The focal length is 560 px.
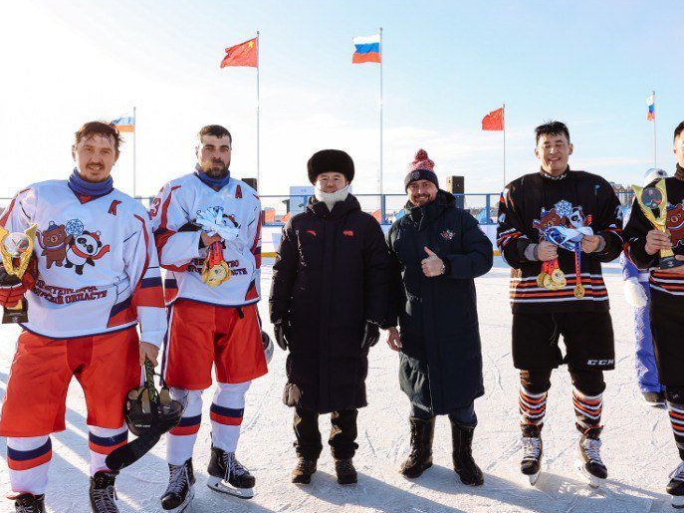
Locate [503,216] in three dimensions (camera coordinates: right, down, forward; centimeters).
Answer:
(96, -24, 330)

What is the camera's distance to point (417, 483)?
10.6 ft

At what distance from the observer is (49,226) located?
2553mm

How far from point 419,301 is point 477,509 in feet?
3.66

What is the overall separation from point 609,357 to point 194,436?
7.58 feet

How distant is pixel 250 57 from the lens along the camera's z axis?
17681mm

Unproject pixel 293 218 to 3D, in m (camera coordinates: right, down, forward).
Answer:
(-0.28, -0.23, 3.36)

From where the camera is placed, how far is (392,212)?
55.3 ft

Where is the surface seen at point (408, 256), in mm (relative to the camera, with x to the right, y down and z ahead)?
(395, -1, 3281)

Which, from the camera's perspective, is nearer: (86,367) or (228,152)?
(86,367)

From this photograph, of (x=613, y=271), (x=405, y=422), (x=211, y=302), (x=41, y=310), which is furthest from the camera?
(x=613, y=271)

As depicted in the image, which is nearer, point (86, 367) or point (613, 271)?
point (86, 367)

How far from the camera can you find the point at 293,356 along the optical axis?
3274mm

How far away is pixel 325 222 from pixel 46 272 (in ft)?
4.71

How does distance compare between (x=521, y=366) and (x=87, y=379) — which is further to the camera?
(x=521, y=366)

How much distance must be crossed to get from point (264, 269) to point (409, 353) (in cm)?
1338

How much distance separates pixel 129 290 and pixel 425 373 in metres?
1.64

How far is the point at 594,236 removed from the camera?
2962 mm

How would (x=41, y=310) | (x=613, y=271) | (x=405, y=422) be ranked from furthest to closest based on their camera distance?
(x=613, y=271), (x=405, y=422), (x=41, y=310)

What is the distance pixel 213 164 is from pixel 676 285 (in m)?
2.47

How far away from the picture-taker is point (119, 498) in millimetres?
3151

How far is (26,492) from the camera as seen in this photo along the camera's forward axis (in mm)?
2585

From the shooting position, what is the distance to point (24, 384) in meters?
2.49
